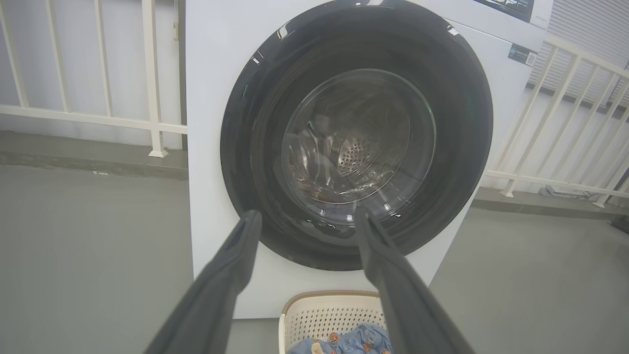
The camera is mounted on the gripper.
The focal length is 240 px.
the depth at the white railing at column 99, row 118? 103.5cm
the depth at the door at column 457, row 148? 43.9cm
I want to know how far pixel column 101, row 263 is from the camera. 66.2cm
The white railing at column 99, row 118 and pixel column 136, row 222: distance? 56.0cm
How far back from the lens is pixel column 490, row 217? 134.3cm
